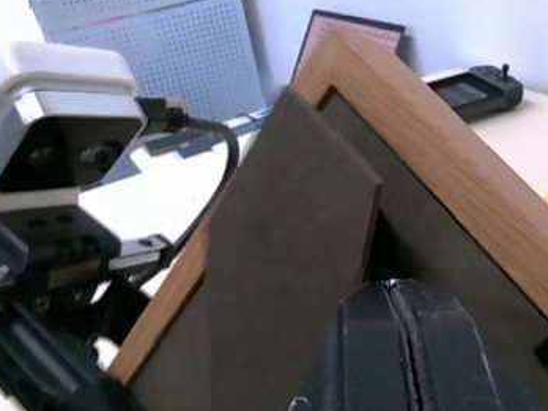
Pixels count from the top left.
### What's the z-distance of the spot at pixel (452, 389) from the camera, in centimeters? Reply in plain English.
Maybe 6.5 centimetres.

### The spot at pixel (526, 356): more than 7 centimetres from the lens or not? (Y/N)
Y

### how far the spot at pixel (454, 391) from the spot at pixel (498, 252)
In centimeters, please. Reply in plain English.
approx 4.2 centimetres

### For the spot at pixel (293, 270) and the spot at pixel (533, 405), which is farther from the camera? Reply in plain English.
The spot at pixel (293, 270) is further.

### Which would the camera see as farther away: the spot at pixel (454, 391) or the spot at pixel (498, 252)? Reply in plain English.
The spot at pixel (498, 252) is further away.

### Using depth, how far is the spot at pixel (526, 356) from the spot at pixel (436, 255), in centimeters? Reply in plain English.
About 2.3 centimetres apart.

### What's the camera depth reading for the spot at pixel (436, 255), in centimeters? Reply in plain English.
Maybe 10.8 centimetres.

